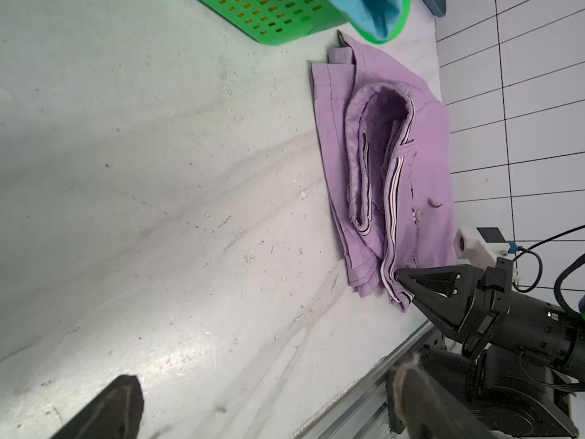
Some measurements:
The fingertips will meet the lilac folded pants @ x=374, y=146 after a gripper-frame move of fourteen centimetres to the right, zero centimetres up and twenty-seven centimetres forward.
